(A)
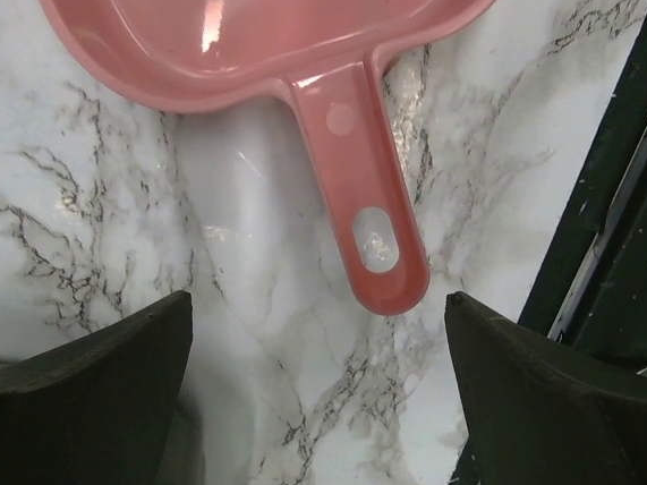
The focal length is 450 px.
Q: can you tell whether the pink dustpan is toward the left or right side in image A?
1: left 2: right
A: 1: left
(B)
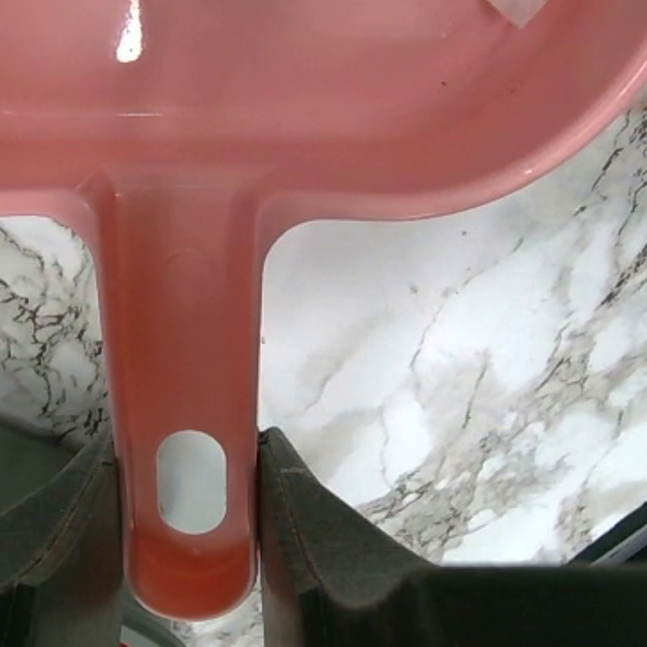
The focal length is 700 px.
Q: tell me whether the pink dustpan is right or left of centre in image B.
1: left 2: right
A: 1: left
